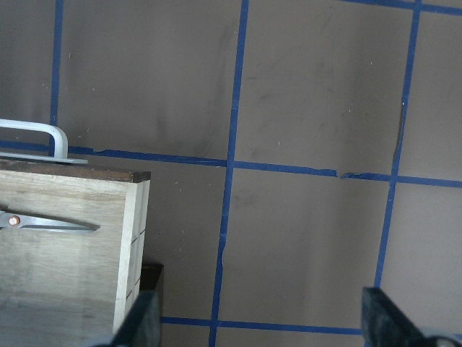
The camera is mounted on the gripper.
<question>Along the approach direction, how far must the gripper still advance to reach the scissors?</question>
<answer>7.0 inches</answer>
